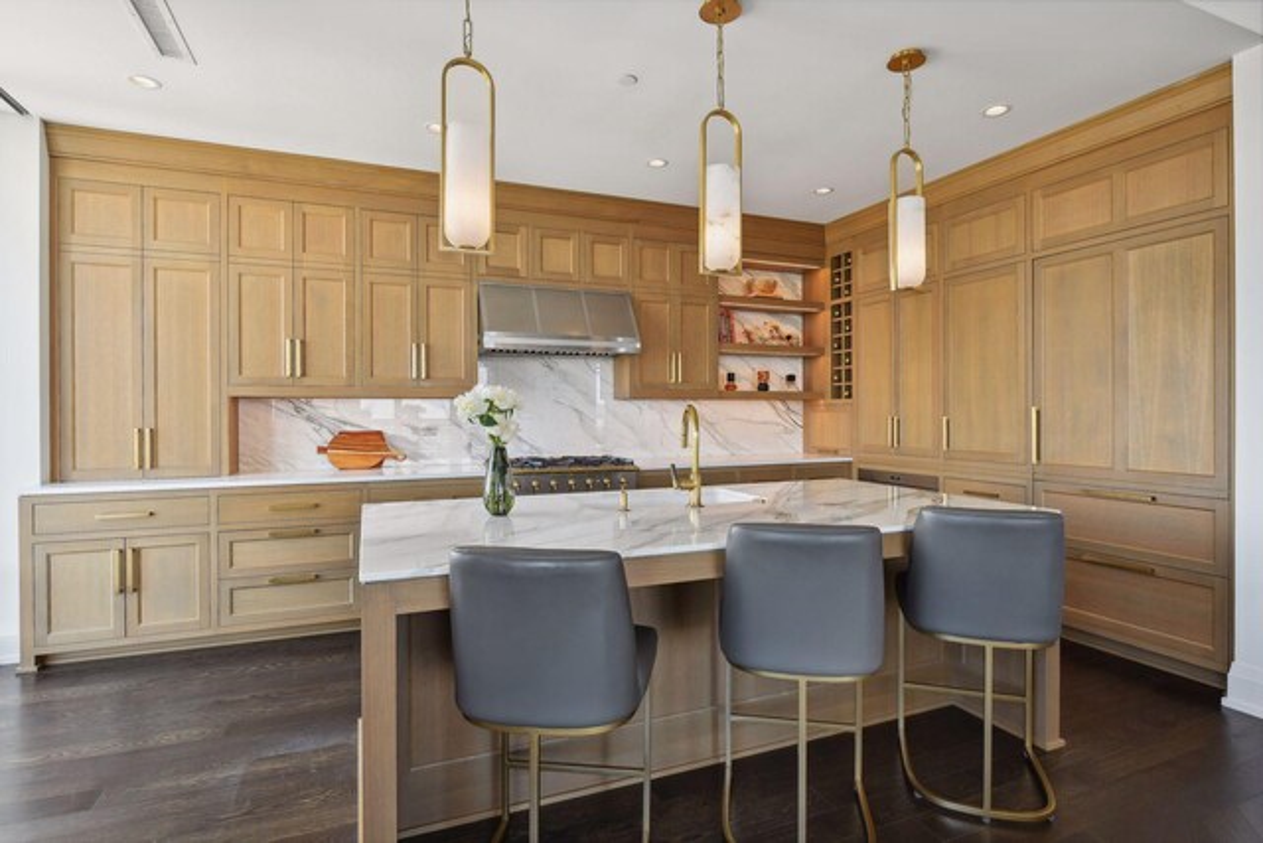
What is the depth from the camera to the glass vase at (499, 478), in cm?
216.8
